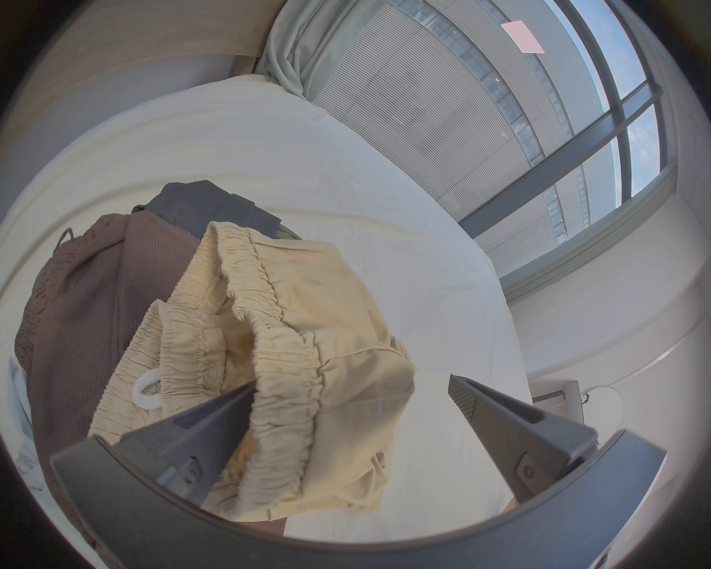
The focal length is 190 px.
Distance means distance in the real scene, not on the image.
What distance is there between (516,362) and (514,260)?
1116mm

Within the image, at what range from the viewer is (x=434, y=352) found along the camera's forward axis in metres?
0.352

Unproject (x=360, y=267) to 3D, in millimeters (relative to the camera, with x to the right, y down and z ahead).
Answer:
(10, -29, 324)

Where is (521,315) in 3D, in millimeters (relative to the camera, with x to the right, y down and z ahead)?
(1721, 315, 1585)

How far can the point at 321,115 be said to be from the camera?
2.038 feet

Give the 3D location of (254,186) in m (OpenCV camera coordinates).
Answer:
(-0.152, -0.149, 0.253)

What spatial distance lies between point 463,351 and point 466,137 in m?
1.141

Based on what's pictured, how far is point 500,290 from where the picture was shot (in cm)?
112.9

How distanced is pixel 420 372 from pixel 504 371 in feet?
1.832

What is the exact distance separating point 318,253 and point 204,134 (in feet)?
1.086

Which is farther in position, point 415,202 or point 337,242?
point 415,202

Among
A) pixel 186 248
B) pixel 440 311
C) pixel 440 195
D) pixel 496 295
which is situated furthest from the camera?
pixel 440 195

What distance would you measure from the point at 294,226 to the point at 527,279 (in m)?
1.978

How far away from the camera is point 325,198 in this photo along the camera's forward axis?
349 mm

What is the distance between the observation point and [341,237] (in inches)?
12.91

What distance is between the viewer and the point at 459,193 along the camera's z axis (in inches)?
44.73

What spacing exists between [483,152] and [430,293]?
1.104m

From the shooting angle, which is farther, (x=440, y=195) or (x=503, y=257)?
(x=503, y=257)

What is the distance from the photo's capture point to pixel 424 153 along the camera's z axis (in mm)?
947

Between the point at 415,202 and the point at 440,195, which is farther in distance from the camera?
the point at 440,195

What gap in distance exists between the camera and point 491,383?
462 mm

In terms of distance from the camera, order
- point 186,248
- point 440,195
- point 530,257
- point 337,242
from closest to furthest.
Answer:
point 186,248
point 337,242
point 440,195
point 530,257

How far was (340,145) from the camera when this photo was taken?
54.9 cm
